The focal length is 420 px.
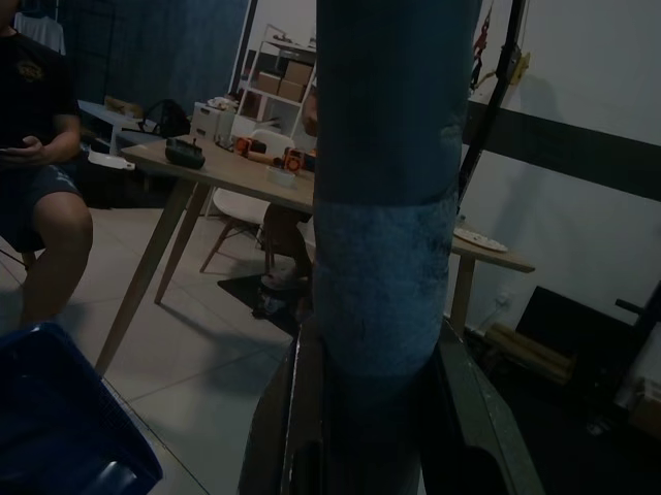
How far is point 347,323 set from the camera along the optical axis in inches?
3.14

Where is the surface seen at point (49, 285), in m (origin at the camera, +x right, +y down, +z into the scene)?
(-0.697, 0.098, 1.041)

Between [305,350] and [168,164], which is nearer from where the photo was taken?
[305,350]

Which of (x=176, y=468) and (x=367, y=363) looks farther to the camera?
(x=176, y=468)

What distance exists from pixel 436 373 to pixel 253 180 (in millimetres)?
1031

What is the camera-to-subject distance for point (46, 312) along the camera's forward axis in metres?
1.055

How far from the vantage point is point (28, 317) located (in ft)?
3.446

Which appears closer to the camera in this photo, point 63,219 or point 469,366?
point 469,366

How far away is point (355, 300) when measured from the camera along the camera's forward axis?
7.8 cm

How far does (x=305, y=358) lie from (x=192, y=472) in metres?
1.111

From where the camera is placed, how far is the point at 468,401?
70mm

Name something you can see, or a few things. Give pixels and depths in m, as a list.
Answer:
- handle (388, 205): 0.072 m

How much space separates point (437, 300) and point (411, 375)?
0.049 feet

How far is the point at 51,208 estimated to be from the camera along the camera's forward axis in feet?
3.406

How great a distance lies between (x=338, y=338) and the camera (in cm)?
8.1

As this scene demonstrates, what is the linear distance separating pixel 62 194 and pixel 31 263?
24.4cm

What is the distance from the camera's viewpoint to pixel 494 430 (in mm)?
66

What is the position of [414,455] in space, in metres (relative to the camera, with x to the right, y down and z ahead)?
(0.017, 0.042, 0.085)
